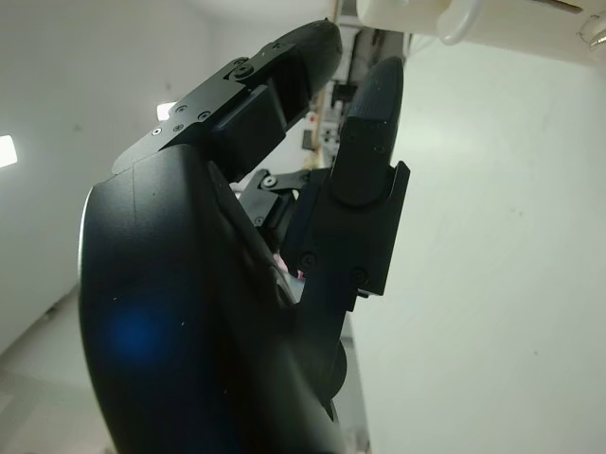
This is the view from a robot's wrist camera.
<question>Estimate how far the spot at (580,39) lies from the spot at (564,21) in the physical scene.</question>
<answer>2.0 cm</answer>
<question>Estimate how far the spot at (582,203) lies from the spot at (429,149) in the physical scene.
A: 25.9 cm
B: 13.2 cm</question>
<answer>A: 25.9 cm</answer>
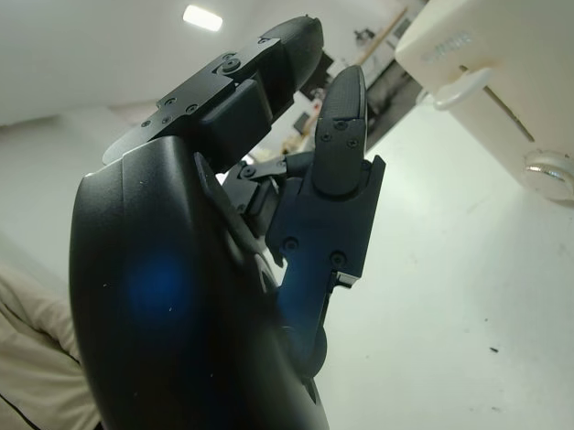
<question>Estimate how far the spot at (460,56) lies from the spot at (504,374) in the physical scene.
A: 4.4 cm
B: 18.4 cm
C: 9.0 cm</question>
<answer>B: 18.4 cm</answer>
<question>Estimate how far the spot at (437,73) lies from the spot at (172,11) in the physical scene.
A: 237.0 cm
B: 361.3 cm</question>
<answer>B: 361.3 cm</answer>
